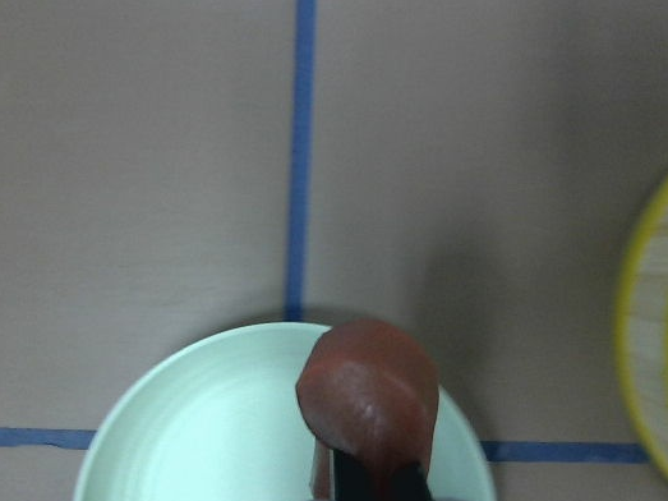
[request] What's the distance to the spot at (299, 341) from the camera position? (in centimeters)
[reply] That's 28 cm.
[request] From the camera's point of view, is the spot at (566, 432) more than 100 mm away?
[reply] yep
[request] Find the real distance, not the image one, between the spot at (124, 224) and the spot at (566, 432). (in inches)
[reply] 10 in
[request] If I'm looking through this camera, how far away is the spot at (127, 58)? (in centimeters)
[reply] Maybe 32 cm.
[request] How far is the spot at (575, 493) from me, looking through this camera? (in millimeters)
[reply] 298 mm or so.
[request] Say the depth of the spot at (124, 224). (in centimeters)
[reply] Roughly 32 cm.
